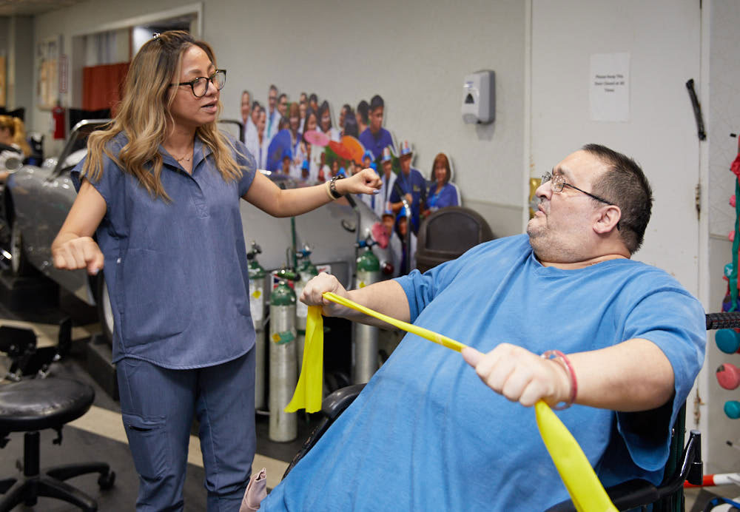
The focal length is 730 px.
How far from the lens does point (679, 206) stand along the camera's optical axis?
3051 mm

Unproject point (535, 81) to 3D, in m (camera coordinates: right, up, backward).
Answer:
(0.83, 0.88, -3.66)

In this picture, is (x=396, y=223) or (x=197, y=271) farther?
(x=396, y=223)

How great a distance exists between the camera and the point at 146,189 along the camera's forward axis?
2020 millimetres

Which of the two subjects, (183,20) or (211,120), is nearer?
(211,120)

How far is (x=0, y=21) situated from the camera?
39.8 ft

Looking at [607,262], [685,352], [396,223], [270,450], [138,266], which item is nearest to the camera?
[685,352]

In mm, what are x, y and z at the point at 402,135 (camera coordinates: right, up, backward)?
(200, 751, -4535)

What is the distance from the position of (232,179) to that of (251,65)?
4.14 meters

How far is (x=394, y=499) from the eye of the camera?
1.51m

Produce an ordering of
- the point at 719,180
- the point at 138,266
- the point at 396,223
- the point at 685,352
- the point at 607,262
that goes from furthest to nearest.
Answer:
1. the point at 396,223
2. the point at 719,180
3. the point at 138,266
4. the point at 607,262
5. the point at 685,352

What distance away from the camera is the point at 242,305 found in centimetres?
217

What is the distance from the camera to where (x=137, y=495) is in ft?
10.0

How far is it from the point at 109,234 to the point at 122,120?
1.08 ft

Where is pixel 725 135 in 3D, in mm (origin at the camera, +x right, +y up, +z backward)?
(1399, 476, -2873)

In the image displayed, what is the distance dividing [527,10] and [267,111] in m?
2.72

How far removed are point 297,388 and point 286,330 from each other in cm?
161

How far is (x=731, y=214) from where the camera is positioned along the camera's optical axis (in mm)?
2877

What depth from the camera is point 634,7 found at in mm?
3162

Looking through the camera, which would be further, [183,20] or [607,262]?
[183,20]

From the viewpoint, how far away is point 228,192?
215 centimetres

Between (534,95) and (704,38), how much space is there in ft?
3.00

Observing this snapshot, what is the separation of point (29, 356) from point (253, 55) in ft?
10.1
